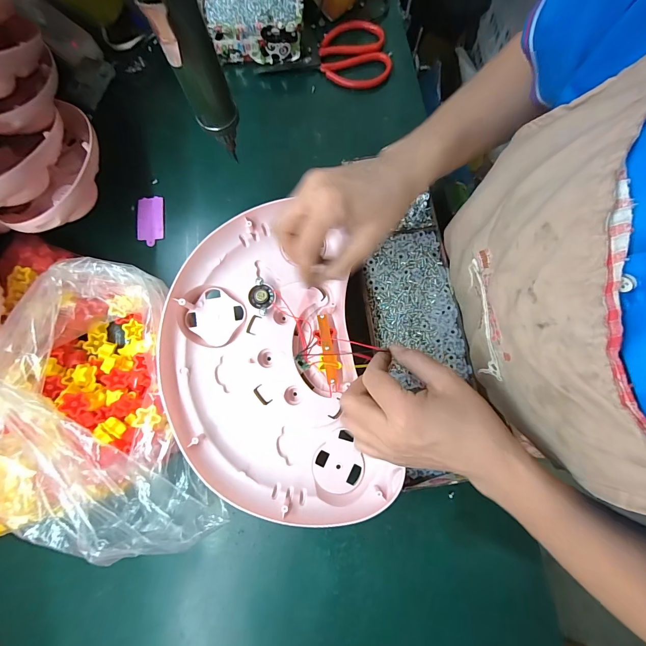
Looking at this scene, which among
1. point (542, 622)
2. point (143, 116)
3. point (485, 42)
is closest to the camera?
point (542, 622)

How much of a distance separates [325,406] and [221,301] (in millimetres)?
167

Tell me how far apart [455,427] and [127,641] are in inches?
17.30

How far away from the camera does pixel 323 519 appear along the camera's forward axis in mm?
318

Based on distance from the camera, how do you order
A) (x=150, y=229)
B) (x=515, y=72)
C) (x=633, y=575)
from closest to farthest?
(x=633, y=575), (x=515, y=72), (x=150, y=229)

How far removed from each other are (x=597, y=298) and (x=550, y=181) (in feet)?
0.265

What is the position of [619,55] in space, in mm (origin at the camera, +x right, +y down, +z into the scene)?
(167, -151, 182)

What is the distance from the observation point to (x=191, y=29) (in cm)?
25.0

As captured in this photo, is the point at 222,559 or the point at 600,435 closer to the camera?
the point at 600,435

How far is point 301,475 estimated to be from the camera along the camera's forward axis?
34.5 centimetres

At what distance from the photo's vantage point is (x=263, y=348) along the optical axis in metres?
0.359

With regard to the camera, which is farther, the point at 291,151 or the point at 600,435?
the point at 291,151

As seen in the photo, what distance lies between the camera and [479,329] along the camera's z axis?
1.002 ft

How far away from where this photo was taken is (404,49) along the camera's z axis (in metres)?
0.484

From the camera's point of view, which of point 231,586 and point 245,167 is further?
point 245,167

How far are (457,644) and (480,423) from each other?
291 millimetres

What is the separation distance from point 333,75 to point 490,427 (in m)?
0.507

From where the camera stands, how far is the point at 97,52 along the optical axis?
0.463 m

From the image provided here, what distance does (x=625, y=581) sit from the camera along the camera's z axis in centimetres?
23.3

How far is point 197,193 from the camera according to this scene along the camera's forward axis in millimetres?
446

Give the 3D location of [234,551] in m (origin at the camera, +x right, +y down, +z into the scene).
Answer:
(-0.100, 0.259, 0.365)

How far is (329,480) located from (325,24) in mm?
647

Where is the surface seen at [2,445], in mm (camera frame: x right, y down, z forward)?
(-318, 121, 320)
